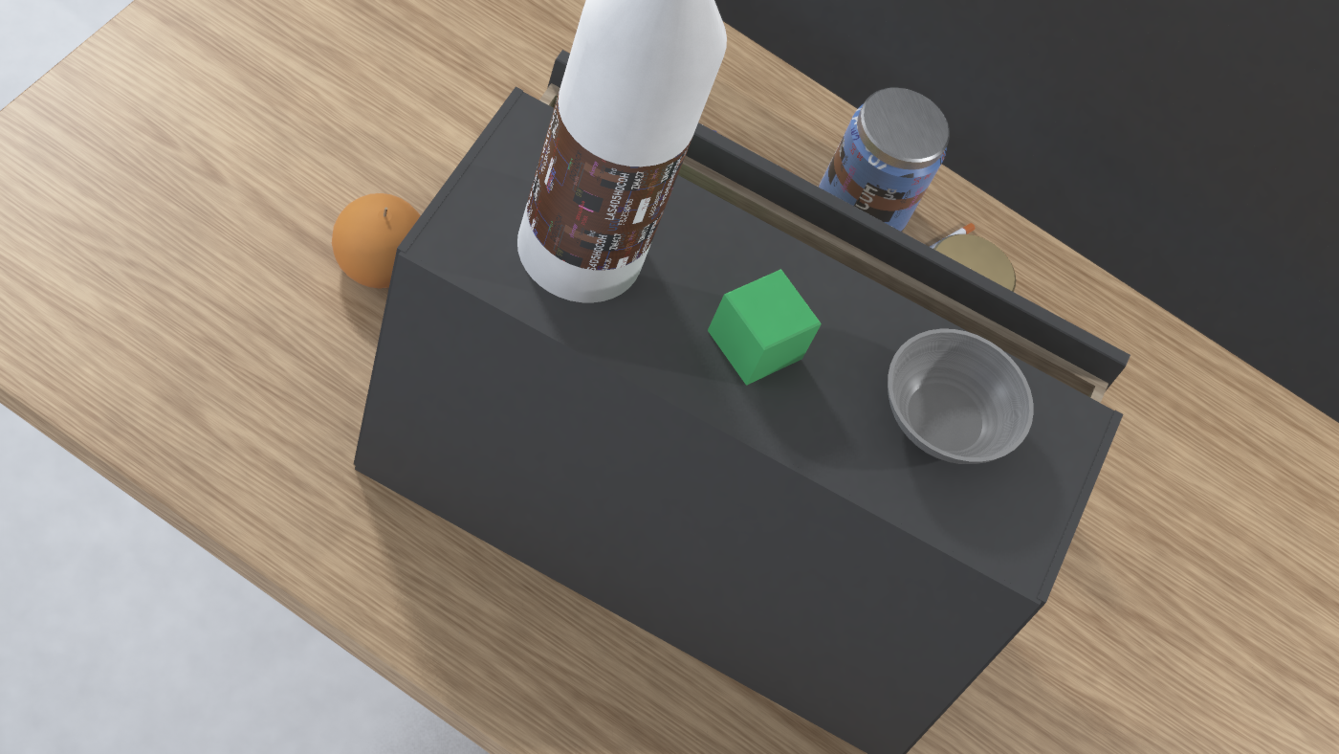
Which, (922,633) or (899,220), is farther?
(899,220)

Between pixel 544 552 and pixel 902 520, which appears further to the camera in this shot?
pixel 544 552

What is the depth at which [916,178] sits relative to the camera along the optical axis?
174.3 centimetres

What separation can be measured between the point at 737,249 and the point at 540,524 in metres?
0.278

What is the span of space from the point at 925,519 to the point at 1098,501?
46.5 centimetres

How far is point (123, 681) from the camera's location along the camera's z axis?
238.8 centimetres

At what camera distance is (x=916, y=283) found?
4.829ft

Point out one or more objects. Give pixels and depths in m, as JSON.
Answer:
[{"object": "jar", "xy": [889, 155], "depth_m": 1.724}, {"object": "block", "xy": [763, 326], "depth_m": 1.317}]

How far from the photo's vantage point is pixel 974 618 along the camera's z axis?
53.51 inches

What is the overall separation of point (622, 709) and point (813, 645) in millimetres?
166

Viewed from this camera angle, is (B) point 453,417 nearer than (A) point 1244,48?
Yes

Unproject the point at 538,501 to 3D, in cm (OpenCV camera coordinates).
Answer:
(-9.8, 9.4, 150.2)

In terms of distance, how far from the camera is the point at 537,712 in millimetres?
1523

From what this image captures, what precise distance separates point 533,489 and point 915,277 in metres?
0.325

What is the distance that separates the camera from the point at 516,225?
4.504 ft

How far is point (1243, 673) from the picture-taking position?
5.535ft

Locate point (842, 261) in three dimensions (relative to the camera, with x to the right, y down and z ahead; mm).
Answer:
(128, -86, 1483)

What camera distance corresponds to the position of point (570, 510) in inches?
58.70
